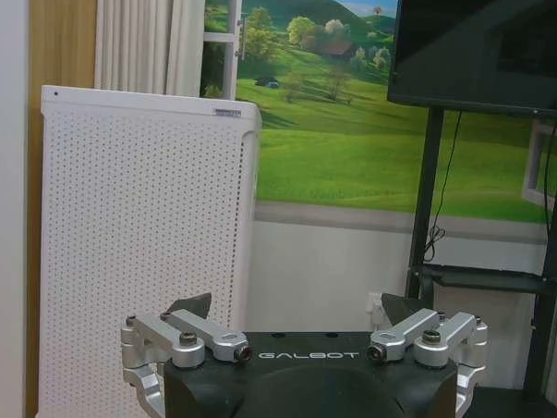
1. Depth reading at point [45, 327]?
39.7 in.
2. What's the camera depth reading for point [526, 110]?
46.3 in.
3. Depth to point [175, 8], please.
50.4 in.
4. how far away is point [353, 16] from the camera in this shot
55.3 in.
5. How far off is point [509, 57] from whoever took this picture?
45.5 in.
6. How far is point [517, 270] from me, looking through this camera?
58.0 in.
